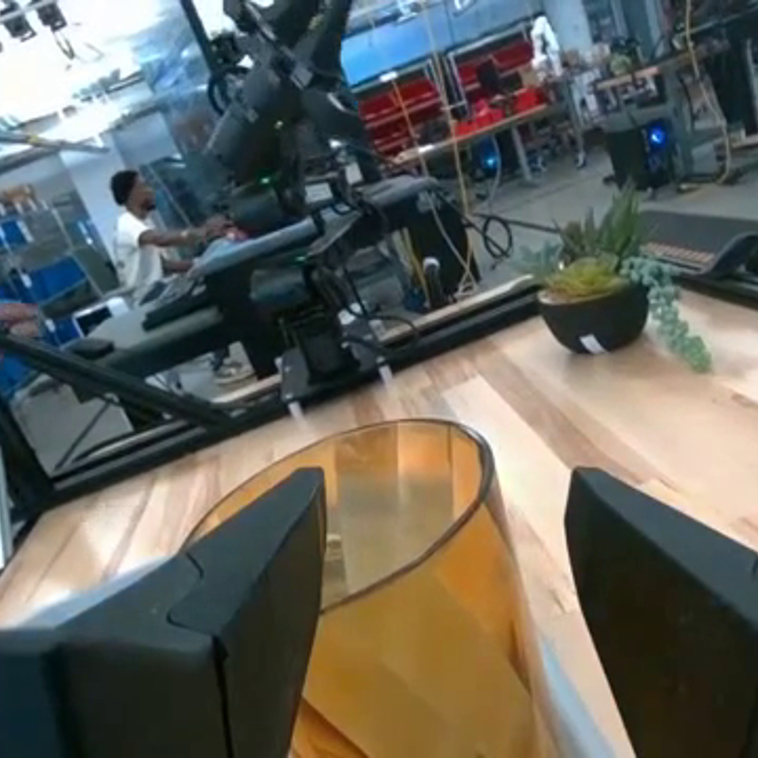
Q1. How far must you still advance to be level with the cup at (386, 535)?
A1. Estimated 7.1 cm.

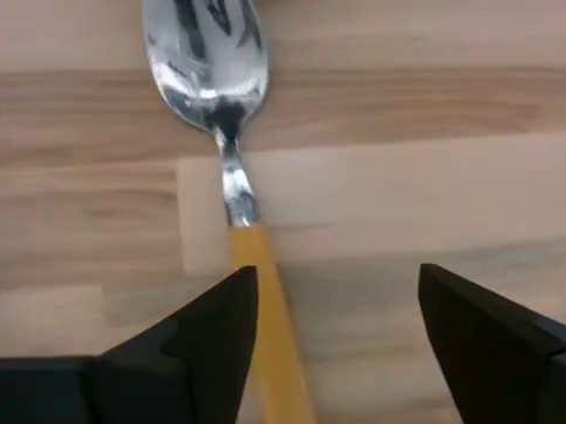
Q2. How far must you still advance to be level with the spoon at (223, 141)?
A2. Estimated 5.0 cm.

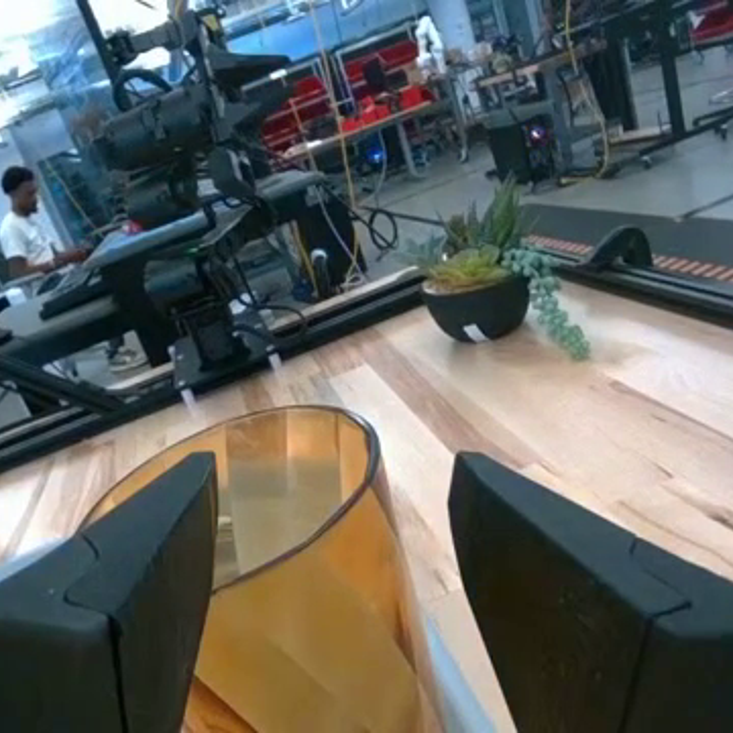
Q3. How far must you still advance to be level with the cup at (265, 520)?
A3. Estimated 7.4 cm.

